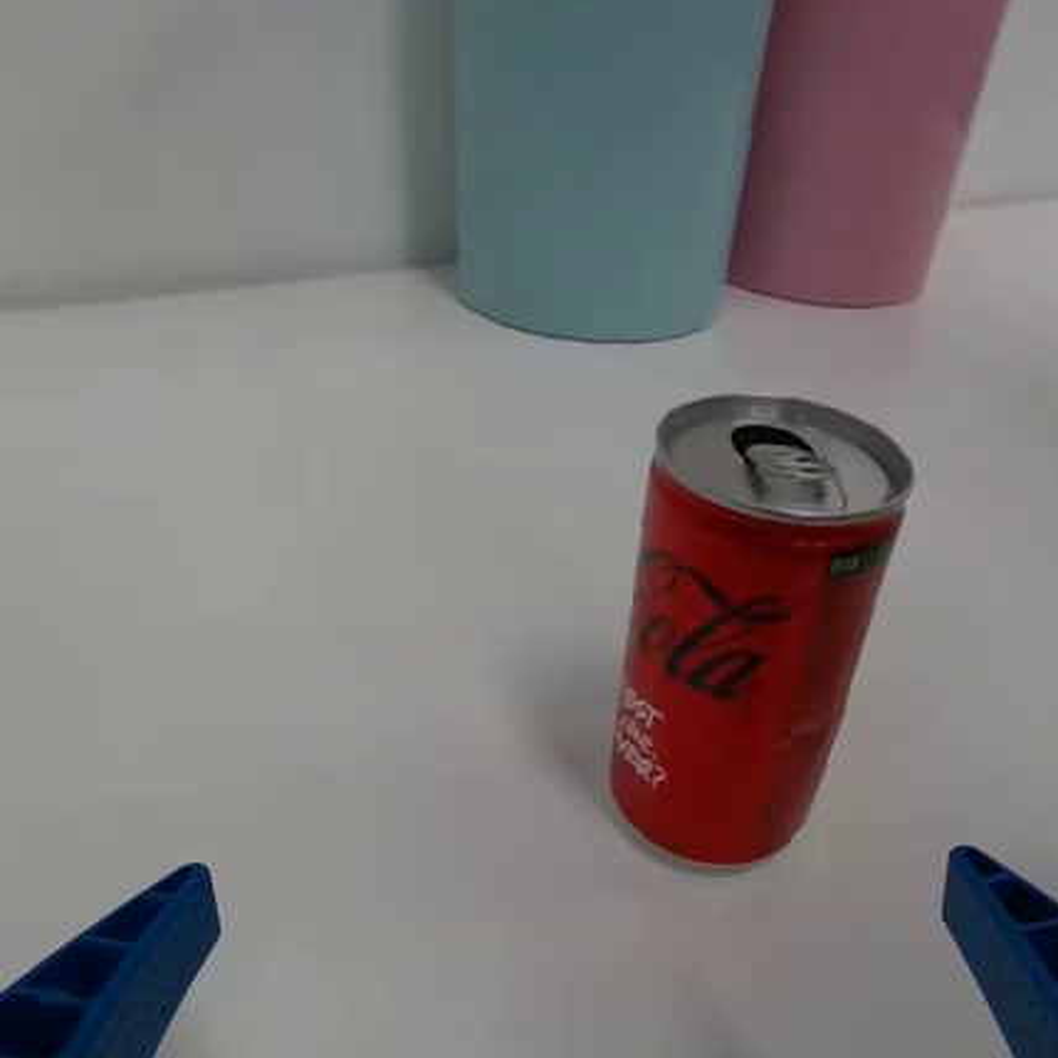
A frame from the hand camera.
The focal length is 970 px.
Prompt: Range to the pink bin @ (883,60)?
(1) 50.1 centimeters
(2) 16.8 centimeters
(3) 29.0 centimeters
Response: 1

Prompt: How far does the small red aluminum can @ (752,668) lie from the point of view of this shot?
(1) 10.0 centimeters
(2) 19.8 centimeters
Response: 2

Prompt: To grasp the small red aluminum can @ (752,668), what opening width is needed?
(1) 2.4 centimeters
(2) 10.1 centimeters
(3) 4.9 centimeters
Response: 3

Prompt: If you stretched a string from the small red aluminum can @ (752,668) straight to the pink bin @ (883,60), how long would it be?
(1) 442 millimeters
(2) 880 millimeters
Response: 1

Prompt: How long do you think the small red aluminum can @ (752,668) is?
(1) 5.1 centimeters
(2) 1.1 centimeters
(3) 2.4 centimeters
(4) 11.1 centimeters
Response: 4

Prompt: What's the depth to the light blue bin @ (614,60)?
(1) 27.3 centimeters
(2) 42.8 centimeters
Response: 2

